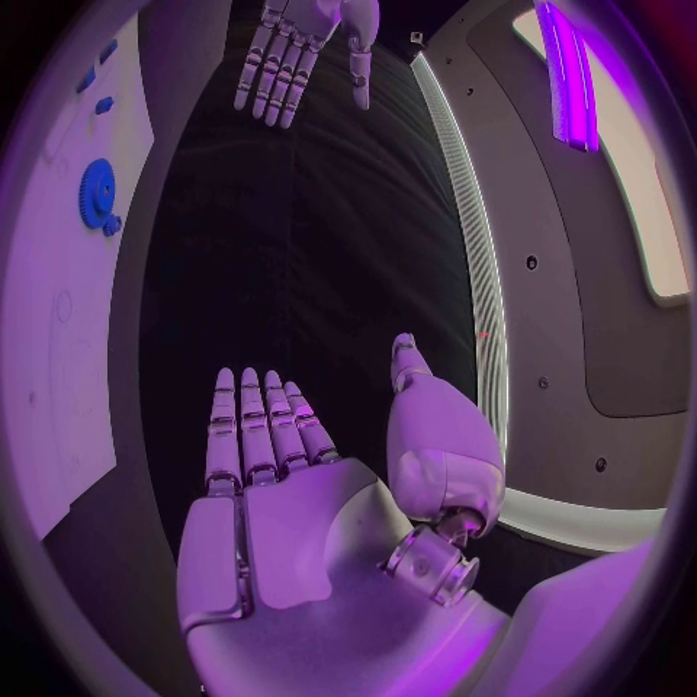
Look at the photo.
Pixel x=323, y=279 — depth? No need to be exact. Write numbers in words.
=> twenty-five inches
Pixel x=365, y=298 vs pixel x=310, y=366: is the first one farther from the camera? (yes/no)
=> yes
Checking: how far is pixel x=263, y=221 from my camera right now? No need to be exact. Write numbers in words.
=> twenty-one inches
